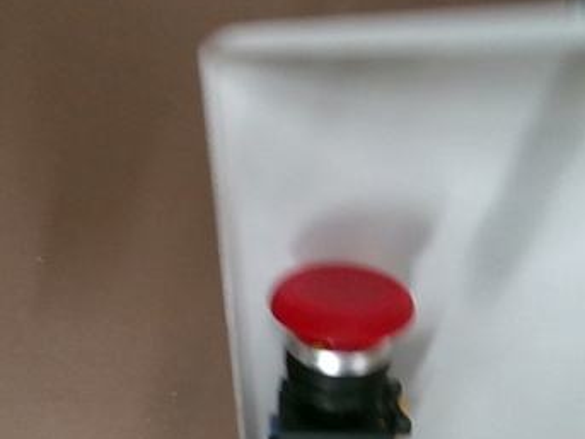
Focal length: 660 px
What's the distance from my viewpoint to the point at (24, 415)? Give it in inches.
About 15.0 inches from the camera.
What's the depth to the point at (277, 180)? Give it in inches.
7.2 inches, roughly.
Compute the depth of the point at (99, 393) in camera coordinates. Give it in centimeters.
Close to 37.6 centimeters.
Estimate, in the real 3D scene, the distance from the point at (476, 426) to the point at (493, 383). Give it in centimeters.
Roughly 1.8 centimeters in a straight line.
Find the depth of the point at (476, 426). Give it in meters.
Depth: 0.230 meters.
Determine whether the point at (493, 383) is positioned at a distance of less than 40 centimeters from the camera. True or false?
True
